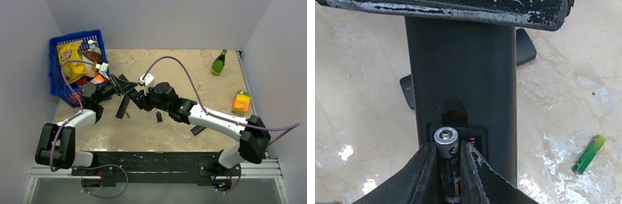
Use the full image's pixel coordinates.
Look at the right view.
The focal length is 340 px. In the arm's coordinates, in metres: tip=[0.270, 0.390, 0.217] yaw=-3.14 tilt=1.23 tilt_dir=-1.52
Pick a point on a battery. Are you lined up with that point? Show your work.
Battery: pixel (445, 140)
Going straight down, the gripper lands at: (446, 149)
Gap right in the image ~ 0.001 m
Gap up in the image ~ 0.000 m
Image right, in the arm's axes = (cos(yaw), sin(yaw)) = (cos(-3.14), sin(-3.14)) = (-1.000, -0.002)
Image up, in the arm's axes = (-sin(yaw), cos(yaw)) = (0.002, -1.000)
Move = gap right * image right + gap up * image up = 0.001 * (-1.000, -0.002) + 0.000 * (0.002, -1.000) = (-0.001, 0.000) m
New position = tip + move = (0.270, 0.390) + (-0.001, 0.000) = (0.269, 0.390) m
Distance to move = sqrt((-0.001)**2 + 0.000**2) = 0.001 m
Lined up (within 0.02 m)? 0.001 < 0.02, so yes
